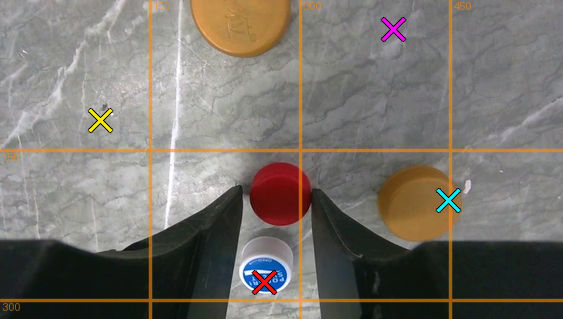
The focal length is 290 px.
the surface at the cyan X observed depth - 6 inches.
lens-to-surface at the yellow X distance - 6 inches.
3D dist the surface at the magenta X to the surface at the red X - 6 inches.
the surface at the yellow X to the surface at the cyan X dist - 7 inches.
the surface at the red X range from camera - 6 inches.
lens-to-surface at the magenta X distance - 5 inches.
